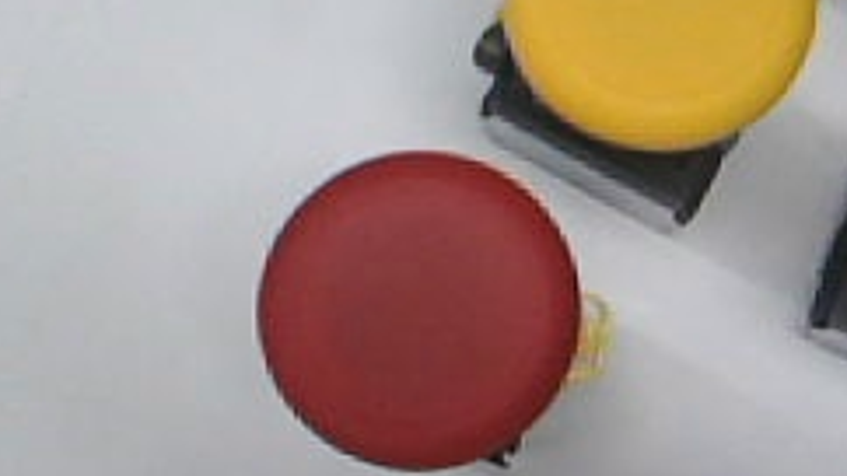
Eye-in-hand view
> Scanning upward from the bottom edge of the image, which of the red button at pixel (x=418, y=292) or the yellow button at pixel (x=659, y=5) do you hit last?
the yellow button
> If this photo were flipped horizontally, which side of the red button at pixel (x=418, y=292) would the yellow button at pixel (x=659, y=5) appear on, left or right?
left
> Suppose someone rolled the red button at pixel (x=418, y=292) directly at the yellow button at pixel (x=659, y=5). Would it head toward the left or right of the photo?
right
